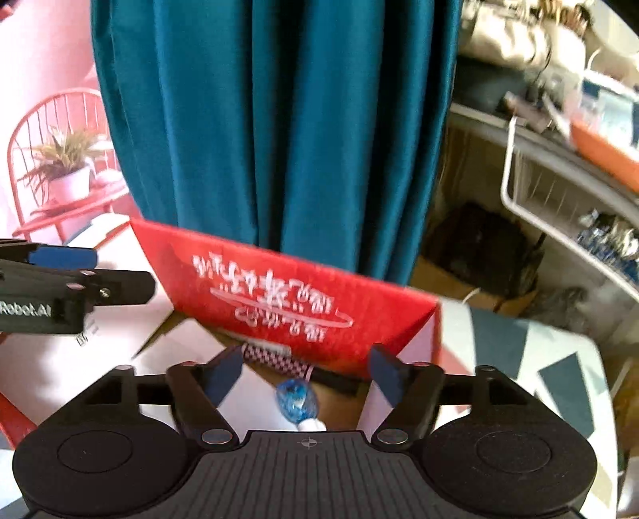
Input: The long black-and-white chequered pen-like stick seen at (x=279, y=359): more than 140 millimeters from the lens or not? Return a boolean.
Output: true
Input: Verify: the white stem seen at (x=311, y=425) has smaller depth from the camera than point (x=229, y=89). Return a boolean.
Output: true
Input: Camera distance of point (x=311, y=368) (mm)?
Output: Estimated at 275 millimeters.
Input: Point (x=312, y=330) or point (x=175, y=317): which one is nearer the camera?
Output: Point (x=312, y=330).
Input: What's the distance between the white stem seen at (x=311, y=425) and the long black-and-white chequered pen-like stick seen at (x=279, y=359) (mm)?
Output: Roughly 85 millimeters in a straight line.
